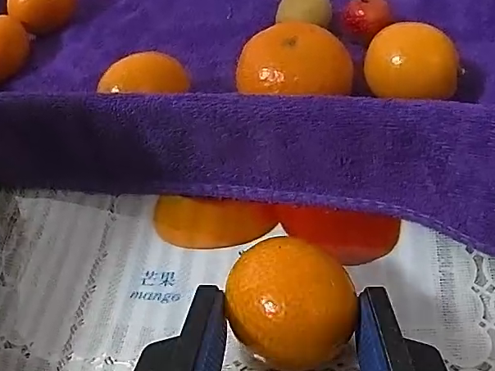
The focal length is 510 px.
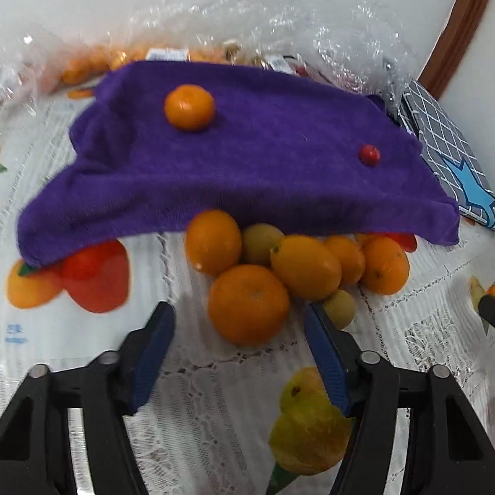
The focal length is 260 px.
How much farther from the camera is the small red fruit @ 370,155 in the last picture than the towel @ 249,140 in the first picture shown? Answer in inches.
3.4 inches
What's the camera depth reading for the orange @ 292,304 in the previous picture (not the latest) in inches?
about 4.2 inches
